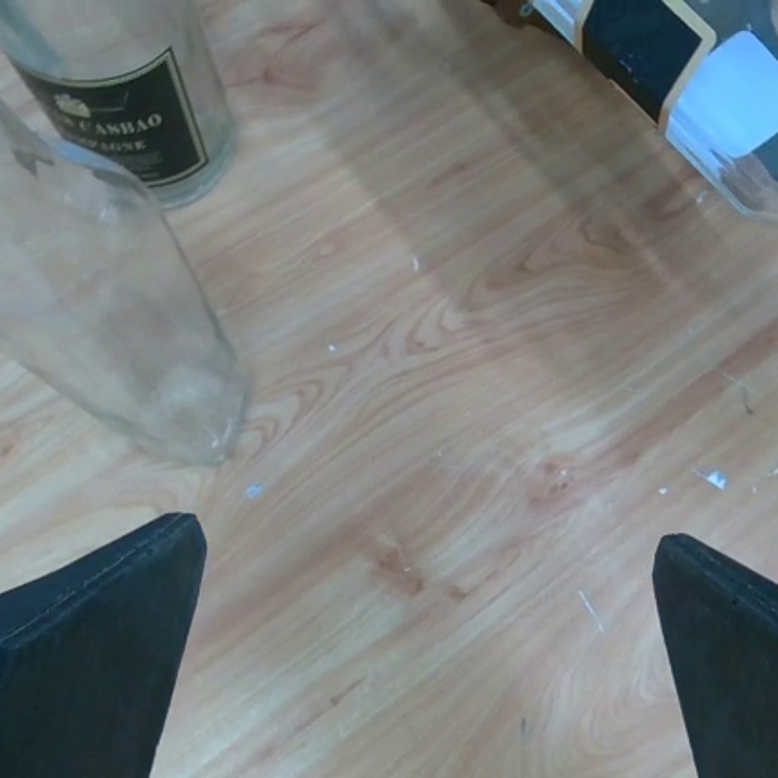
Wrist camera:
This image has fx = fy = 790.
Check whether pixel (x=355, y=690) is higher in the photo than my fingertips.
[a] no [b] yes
[a] no
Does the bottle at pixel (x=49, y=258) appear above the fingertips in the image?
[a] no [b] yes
[b] yes
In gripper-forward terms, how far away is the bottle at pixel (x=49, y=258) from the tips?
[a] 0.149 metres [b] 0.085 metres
[b] 0.085 metres
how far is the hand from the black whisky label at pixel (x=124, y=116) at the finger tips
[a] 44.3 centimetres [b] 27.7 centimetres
[b] 27.7 centimetres
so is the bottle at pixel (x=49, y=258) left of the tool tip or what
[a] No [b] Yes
[b] Yes
